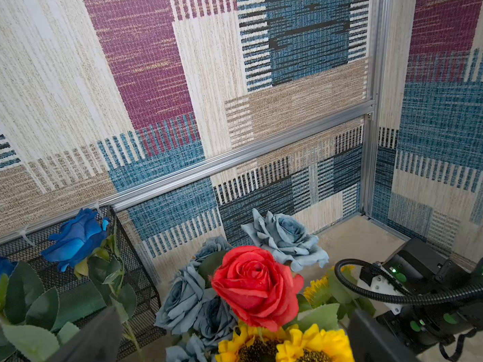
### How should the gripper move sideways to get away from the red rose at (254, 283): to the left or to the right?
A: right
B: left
B

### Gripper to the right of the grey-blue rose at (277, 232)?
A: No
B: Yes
A

